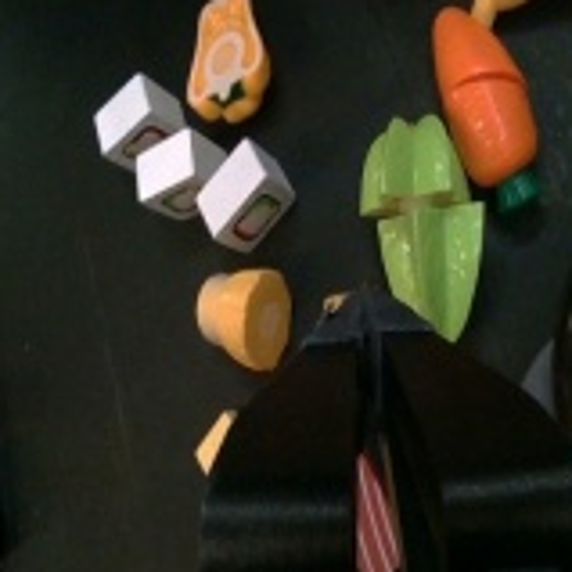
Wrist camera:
> Tell me how far into the scene the red strip at (375, 523) sits, measured from the camera. Answer in cm.
approximately 25.9 cm
> Next, the distance between the red strip at (375, 523) and the surface at (66, 286). Answer in cm.
approximately 24.4 cm
> Along the viewing direction, how far away is the surface at (469, 120)? Answer in cm.
approximately 24.1 cm
> So how far away from us is the surface at (66, 286) in this picture? Answer in cm.
approximately 39.2 cm
> what is distance of the surface at (548, 527) to the camera
Answer in cm.
approximately 6.9 cm
> farther from camera: the surface at (152, 343) or the surface at (30, 232)?
the surface at (30, 232)
